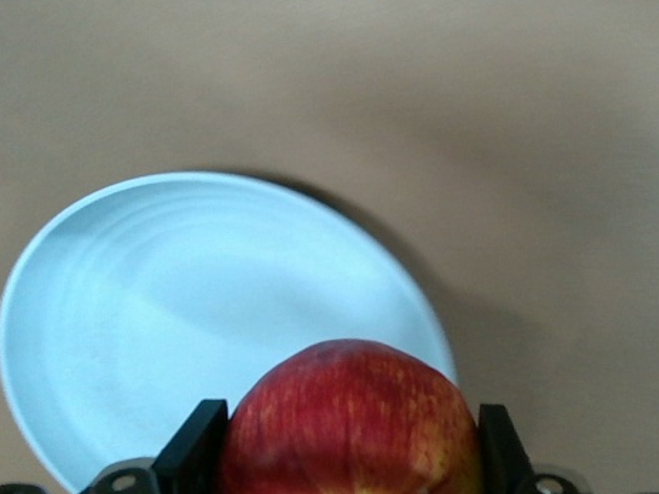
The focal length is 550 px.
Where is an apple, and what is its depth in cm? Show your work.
Pixel: (348, 444)
Opposite edges: (221, 456), (480, 456)
Size in pixels = 480 - 221 = 259 px
True size: about 6.1 cm
Distance from the camera = focal length * true size / size in pixels = 550 * 6.1 / 259 = 13.0 cm
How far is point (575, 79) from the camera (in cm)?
20.8
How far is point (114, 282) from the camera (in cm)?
24.5
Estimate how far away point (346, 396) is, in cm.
12.4
